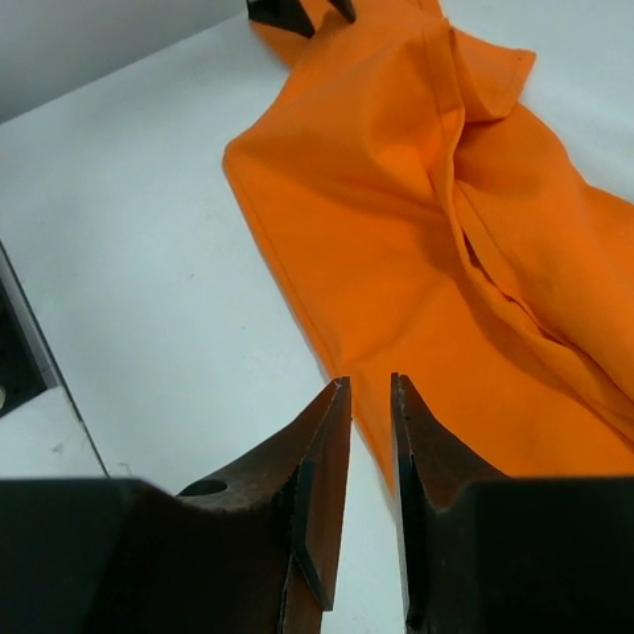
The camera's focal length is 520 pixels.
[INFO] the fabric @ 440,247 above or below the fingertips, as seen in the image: above
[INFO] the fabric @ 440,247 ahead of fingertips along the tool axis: 20.8 cm
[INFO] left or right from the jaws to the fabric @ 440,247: right
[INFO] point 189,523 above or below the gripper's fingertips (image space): below
